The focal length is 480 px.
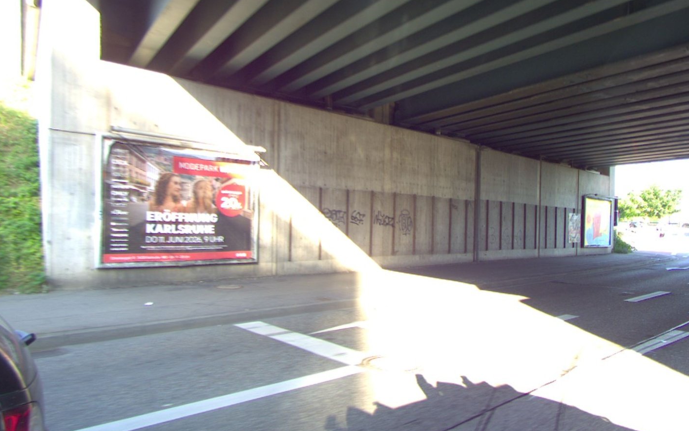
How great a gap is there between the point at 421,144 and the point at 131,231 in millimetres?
10297

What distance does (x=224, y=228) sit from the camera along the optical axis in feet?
38.6

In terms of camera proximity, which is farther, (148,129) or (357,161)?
(357,161)

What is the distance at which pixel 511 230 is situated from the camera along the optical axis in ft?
69.6

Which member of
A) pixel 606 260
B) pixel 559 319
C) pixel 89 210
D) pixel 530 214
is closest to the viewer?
pixel 559 319

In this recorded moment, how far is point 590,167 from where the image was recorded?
88.9 feet

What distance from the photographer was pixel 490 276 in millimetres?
14096

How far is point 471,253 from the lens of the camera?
1915 cm

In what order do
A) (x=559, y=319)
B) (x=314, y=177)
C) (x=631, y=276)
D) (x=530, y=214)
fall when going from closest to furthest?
1. (x=559, y=319)
2. (x=314, y=177)
3. (x=631, y=276)
4. (x=530, y=214)

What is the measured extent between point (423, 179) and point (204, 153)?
8325 millimetres

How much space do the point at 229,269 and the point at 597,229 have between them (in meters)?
22.9

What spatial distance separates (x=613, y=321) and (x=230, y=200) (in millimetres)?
8465

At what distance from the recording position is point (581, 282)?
1432 cm

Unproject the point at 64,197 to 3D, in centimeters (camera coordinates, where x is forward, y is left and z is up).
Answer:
(951, 558, 34)

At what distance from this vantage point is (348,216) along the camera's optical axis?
1469 cm

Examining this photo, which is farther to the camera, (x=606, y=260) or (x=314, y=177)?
(x=606, y=260)

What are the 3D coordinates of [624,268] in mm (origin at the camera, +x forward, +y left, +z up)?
(19650, -11184, -2038)

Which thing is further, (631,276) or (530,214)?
(530,214)

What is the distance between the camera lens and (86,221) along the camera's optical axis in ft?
32.1

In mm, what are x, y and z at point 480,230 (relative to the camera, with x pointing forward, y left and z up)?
(19460, -5419, -592)

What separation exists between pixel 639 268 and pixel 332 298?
15.7 meters

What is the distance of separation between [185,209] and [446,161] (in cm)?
1032

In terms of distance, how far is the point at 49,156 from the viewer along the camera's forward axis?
936 centimetres
